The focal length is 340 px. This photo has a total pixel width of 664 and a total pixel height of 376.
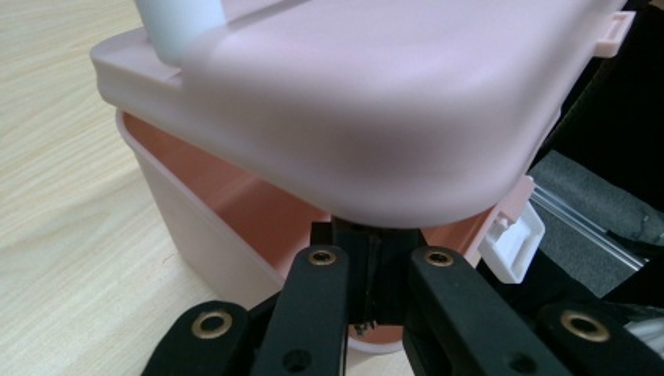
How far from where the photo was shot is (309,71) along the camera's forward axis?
0.230 feet

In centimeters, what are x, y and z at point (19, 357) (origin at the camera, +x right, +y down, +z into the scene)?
(-17.7, 9.6, 19.2)

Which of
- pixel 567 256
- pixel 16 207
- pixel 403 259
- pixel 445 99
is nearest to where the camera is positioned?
pixel 445 99

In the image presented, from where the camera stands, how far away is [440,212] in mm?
72

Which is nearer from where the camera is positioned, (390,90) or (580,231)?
(390,90)

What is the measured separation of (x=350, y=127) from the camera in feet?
0.220

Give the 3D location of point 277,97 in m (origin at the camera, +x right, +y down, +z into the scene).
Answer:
(-0.012, -0.019, 0.073)

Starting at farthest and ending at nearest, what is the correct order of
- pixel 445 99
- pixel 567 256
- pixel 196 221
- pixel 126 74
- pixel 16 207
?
pixel 567 256 > pixel 16 207 > pixel 196 221 > pixel 126 74 > pixel 445 99

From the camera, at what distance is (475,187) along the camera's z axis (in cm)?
7.1

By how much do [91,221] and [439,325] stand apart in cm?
26.5

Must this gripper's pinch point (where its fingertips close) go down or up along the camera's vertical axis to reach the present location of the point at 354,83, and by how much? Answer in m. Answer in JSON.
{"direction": "up", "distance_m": 0.027}

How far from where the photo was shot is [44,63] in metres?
0.319

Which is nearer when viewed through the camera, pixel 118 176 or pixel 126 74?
pixel 126 74

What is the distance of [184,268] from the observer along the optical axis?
0.779 feet

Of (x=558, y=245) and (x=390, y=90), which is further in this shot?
(x=558, y=245)

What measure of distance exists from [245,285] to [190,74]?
4.04 inches

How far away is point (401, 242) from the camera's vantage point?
0.275ft

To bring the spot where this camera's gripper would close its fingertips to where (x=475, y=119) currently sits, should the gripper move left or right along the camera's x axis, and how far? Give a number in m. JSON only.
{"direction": "right", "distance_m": 0.018}

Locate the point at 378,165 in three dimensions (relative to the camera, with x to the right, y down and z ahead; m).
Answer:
(0.009, -0.005, 0.069)

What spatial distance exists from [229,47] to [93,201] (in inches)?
9.21

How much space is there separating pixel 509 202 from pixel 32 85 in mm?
392

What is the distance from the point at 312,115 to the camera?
7.0cm

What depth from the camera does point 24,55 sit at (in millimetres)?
320

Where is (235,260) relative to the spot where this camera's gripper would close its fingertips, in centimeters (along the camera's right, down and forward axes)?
(-4.8, 2.1, 2.1)

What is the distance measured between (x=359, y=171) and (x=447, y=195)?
0.019 m

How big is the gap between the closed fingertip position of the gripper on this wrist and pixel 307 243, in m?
0.158

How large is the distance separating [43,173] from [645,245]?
167.2 centimetres
